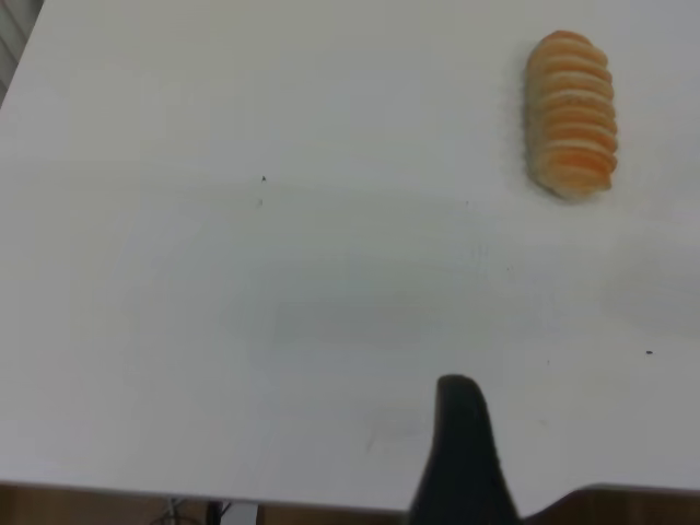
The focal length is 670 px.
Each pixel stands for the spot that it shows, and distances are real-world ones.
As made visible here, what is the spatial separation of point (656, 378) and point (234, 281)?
0.29 meters

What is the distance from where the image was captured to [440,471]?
0.09 metres

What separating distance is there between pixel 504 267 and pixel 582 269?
2.17 inches

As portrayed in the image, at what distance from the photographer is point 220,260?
0.46 meters

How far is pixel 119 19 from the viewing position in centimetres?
56.4

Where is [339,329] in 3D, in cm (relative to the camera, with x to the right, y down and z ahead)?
(-1.2, 3.9, 44.4)

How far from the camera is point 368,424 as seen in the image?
16.33 inches

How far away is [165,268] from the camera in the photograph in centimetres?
45.9

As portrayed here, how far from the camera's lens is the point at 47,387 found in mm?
416

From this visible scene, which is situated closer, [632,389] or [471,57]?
[632,389]

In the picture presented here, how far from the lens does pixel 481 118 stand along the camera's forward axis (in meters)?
0.54

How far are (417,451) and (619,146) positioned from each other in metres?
0.30

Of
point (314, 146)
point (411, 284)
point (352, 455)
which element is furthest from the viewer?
point (314, 146)

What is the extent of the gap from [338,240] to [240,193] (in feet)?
0.27

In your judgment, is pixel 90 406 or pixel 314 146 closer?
pixel 90 406

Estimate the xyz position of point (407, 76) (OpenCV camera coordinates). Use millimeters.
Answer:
(41, -161, 554)

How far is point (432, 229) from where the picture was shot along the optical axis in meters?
0.49

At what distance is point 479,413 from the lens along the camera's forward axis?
0.11 metres

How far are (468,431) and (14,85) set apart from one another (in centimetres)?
53.6

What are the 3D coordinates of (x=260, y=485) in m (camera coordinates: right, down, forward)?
(-0.057, 0.126, 0.395)

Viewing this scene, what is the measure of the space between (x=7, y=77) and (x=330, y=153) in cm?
29.0

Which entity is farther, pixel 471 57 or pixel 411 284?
pixel 471 57

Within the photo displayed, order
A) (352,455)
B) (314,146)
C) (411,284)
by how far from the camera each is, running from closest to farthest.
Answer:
(352,455), (411,284), (314,146)
